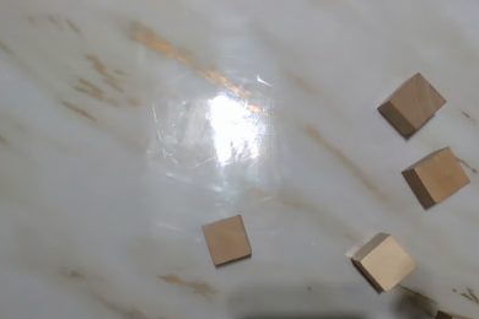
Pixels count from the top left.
Judging by the image, how wide do you think the small tan block at 385,263 is? Say it as you would aloud. Answer: three centimetres
Camera-to-small tan block at 385,263 range? Say it as you would aloud. Answer: forty centimetres
